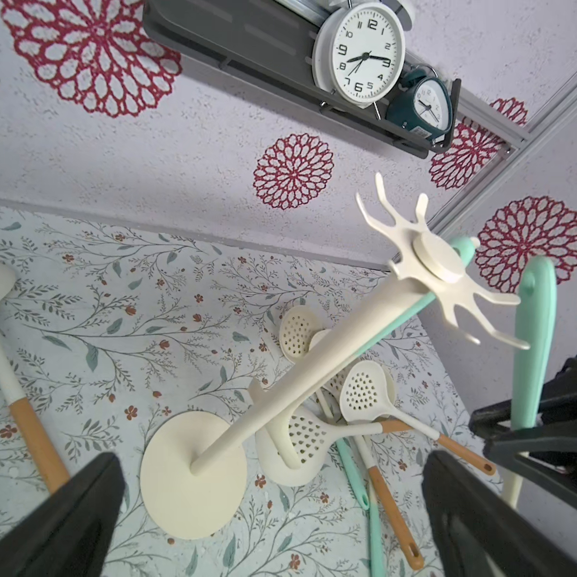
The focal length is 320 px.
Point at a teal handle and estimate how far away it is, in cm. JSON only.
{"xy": [536, 313], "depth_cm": 16.3}
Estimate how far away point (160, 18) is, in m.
0.323
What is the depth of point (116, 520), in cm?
7.7
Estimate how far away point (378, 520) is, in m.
0.485
